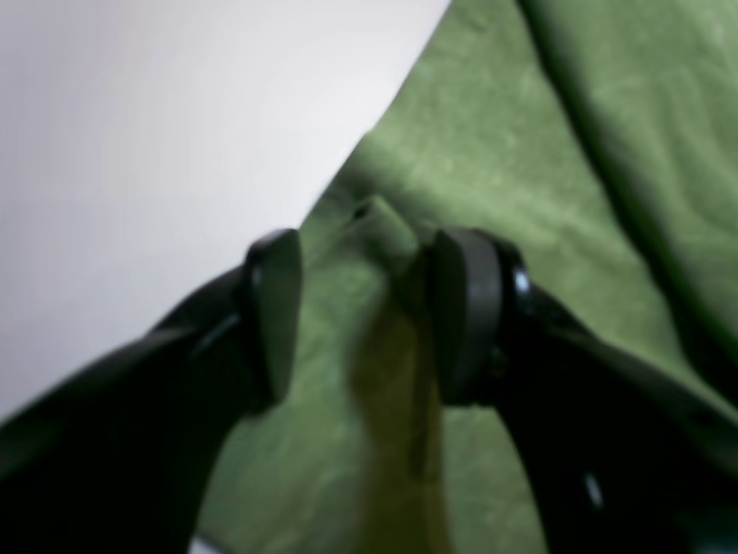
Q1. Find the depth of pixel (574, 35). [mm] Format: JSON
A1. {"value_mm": 157}

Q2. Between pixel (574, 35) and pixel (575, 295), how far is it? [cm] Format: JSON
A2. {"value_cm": 9.9}

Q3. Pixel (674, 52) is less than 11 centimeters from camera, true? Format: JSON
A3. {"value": false}

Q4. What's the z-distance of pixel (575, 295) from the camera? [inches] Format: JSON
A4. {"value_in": 5.6}

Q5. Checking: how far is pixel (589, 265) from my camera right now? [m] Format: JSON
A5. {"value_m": 0.145}

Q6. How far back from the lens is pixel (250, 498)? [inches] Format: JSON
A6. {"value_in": 4.3}

